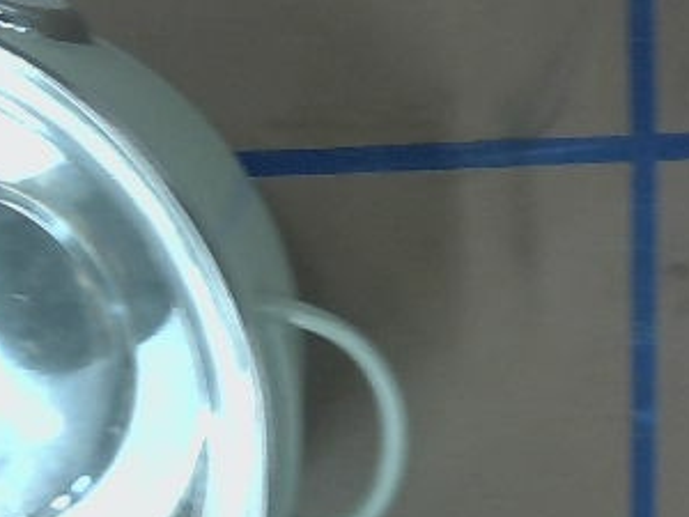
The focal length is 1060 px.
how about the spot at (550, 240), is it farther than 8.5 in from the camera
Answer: Yep
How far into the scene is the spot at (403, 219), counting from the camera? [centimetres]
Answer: About 41.2 cm
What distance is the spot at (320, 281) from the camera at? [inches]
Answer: About 16.4 in
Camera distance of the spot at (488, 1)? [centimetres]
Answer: About 39.8 cm
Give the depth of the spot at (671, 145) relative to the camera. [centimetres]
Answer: About 40.7 cm
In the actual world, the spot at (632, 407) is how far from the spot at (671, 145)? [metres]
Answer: About 0.104 m
